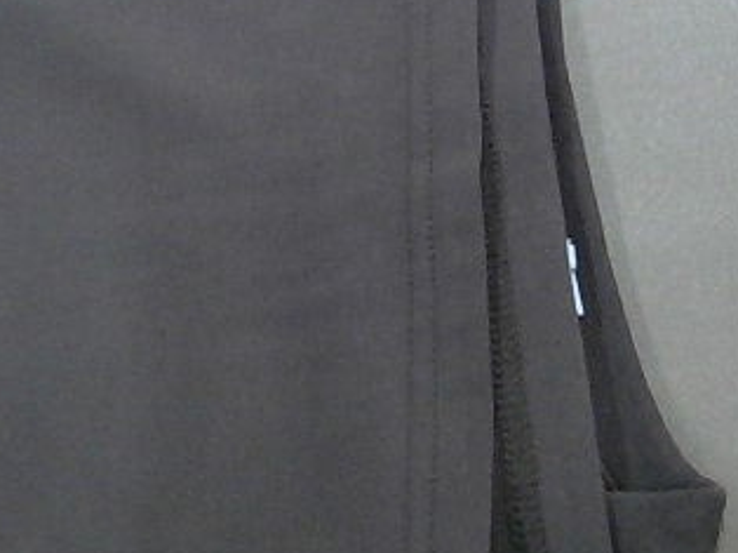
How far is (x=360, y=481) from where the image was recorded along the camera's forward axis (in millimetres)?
246

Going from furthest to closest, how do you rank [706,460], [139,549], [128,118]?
[128,118]
[139,549]
[706,460]

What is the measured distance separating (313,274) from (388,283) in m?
0.020

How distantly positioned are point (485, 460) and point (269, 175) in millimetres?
96

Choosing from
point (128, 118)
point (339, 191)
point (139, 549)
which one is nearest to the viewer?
point (139, 549)

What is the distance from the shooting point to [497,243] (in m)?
0.258

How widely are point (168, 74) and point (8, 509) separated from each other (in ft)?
0.412

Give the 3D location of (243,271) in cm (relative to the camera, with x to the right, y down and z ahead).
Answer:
(-3.2, -0.1, 27.6)

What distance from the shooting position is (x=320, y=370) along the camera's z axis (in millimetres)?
259

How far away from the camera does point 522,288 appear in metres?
0.251

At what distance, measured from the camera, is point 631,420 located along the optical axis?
0.770 feet

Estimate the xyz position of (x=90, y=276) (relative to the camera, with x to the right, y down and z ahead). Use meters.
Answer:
(-0.074, 0.000, 0.289)

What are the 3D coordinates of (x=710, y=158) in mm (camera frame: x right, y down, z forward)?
(79, -27, 254)

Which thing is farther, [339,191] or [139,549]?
[339,191]

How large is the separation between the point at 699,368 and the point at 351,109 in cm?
11.0

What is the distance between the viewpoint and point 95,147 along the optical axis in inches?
11.97

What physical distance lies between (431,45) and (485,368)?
0.292 feet

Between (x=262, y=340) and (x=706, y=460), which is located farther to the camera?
(x=262, y=340)

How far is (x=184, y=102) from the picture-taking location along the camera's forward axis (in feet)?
0.988

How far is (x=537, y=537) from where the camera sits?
0.229m

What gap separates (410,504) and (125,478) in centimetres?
7.3

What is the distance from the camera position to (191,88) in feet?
0.990
